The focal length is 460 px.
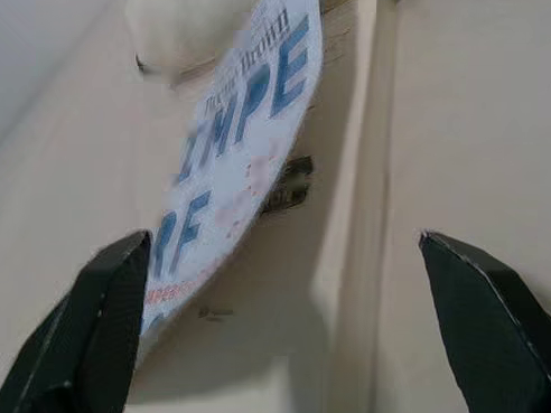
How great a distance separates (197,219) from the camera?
213 mm

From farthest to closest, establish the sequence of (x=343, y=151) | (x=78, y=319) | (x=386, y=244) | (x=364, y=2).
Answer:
(x=364, y=2) > (x=343, y=151) > (x=386, y=244) > (x=78, y=319)

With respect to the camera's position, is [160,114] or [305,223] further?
[160,114]

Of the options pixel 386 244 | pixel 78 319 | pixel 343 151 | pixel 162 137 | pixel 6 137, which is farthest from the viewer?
pixel 6 137

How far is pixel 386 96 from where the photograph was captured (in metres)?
0.189

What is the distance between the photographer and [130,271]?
92mm

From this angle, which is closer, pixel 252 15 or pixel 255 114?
pixel 255 114

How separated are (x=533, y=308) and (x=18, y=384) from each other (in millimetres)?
81

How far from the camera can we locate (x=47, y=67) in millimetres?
863

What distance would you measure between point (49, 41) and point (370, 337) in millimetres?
902

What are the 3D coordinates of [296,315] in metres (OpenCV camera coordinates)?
(0.007, 0.037, 0.160)

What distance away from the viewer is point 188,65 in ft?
1.088

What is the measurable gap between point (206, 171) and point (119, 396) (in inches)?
6.33

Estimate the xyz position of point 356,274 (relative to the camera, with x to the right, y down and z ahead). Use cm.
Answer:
(2.7, 2.3, 15.6)

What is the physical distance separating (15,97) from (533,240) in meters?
0.995

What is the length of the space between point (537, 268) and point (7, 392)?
120mm

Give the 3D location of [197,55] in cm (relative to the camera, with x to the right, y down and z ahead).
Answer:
(-5.4, -10.5, 31.2)

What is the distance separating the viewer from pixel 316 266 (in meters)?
0.166

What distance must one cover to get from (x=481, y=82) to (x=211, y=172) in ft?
0.413

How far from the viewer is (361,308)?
5.94 inches

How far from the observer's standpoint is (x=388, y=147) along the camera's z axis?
17.6cm

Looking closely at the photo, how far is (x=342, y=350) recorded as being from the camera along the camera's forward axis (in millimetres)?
144
